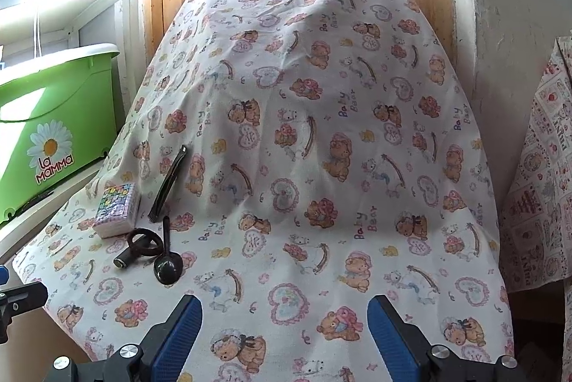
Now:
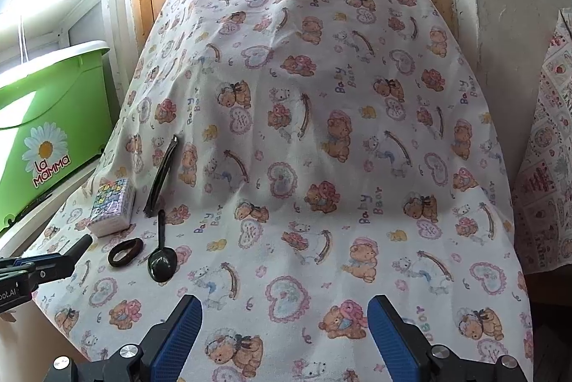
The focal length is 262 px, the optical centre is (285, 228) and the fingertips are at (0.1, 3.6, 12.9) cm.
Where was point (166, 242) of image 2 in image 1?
[171, 247]
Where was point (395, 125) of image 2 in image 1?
[391, 148]
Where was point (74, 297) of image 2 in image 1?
[78, 294]
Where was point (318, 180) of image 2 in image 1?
[318, 197]
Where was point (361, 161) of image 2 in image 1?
[359, 181]
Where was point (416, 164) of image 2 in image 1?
[409, 186]
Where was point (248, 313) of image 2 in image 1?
[252, 316]
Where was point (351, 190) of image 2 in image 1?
[348, 208]
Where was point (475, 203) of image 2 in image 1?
[463, 223]
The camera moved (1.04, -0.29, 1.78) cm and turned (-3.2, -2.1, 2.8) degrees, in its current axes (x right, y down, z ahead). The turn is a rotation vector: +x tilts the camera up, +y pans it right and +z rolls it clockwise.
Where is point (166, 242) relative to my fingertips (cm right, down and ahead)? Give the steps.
Same point in image 1: (171, 247)
Lens distortion: too large to triangulate
Estimated depth: about 24.2 cm
Right of the camera: about -11.9 cm
Down from the camera: about 1.4 cm
From the fingertips = (right, down, depth) - fingertips = (-11.9, 1.4, 24.2) - (0.1, 3.6, 12.9) = (-12.0, -2.2, 11.3) cm
Between the fingers? no
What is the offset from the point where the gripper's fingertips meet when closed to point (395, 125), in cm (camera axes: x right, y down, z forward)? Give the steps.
Same point in image 1: (391, 148)
Lens distortion: too large to triangulate
Estimated depth: about 23.1 cm
Right of the camera: about 11.0 cm
Down from the camera: about -10.4 cm
From the fingertips = (right, down, depth) - fingertips = (11.0, -10.4, 23.1) - (0.1, 3.6, 12.9) = (10.9, -14.0, 10.2) cm
Between the fingers? no
